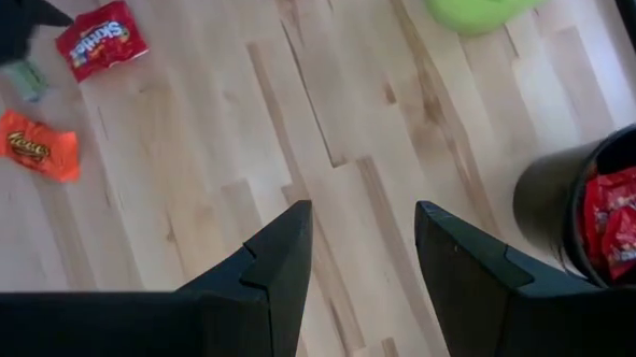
[request] Distance the end effector must still advance to draw even with the black cup @ (546, 203)?
[reply] About 6.8 inches.
[request] Operator question: is the black cup @ (546, 203) to the gripper's left in this view? Write 1 for yes and 0 for no.
[reply] 0
